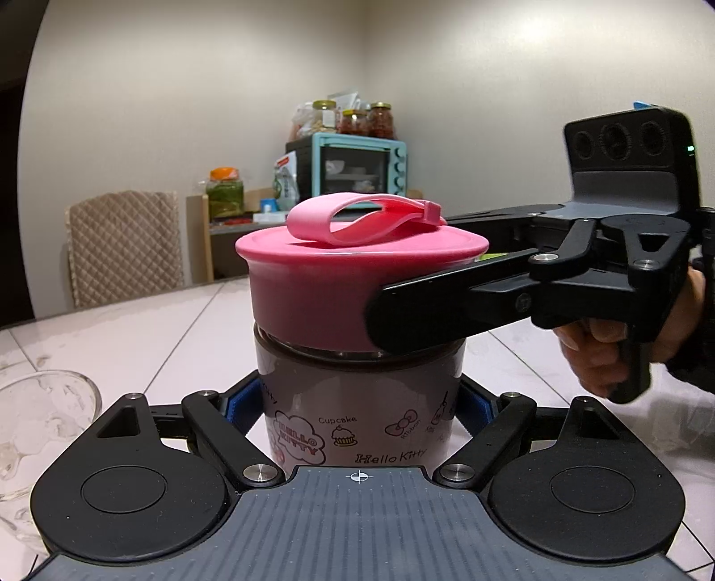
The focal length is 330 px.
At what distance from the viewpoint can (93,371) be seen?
263 mm

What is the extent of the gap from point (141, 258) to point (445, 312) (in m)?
1.117

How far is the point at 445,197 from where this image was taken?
3.946 ft

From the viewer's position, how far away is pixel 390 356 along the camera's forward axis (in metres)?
0.094

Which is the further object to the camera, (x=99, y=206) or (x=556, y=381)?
(x=99, y=206)

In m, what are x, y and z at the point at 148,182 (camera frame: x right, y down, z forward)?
(-0.760, -0.413, 0.979)

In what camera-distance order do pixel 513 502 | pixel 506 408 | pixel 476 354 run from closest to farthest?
pixel 513 502, pixel 506 408, pixel 476 354

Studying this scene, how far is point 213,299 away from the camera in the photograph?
48.5 cm

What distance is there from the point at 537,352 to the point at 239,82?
4.400 ft

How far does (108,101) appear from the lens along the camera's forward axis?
783 mm

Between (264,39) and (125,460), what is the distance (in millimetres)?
1532

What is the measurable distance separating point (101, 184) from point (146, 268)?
1.236ft

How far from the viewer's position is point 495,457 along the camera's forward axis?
0.221ft

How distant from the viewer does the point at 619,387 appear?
0.136m

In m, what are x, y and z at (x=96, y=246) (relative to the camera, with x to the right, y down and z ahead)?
(-0.831, -0.159, 0.808)

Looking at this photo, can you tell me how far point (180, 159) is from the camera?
1.028m

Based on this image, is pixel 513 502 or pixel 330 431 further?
pixel 330 431

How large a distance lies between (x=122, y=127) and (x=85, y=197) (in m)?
0.280

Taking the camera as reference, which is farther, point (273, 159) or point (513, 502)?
point (273, 159)

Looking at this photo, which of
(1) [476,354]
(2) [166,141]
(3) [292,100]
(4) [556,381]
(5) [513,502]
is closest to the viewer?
(5) [513,502]

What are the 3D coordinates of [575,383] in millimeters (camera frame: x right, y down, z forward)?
(205, 82, 266)

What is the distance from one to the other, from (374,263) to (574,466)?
6.8cm

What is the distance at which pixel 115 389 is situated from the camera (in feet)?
0.788
